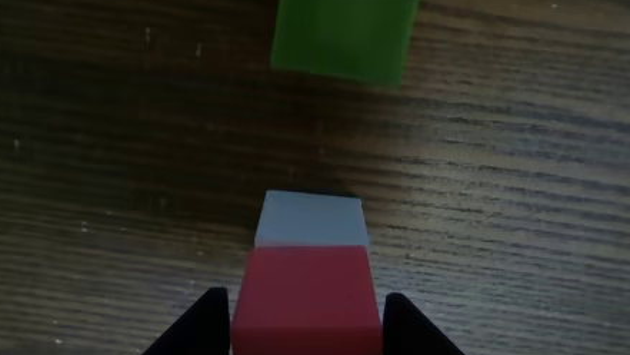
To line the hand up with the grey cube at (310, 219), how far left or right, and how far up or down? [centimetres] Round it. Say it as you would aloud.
Zero centimetres to the right; one centimetre up.
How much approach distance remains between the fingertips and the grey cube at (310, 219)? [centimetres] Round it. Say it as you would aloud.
Two centimetres.
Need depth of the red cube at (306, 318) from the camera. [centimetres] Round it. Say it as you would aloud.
Eight centimetres.
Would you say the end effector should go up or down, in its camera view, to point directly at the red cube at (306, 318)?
Up.
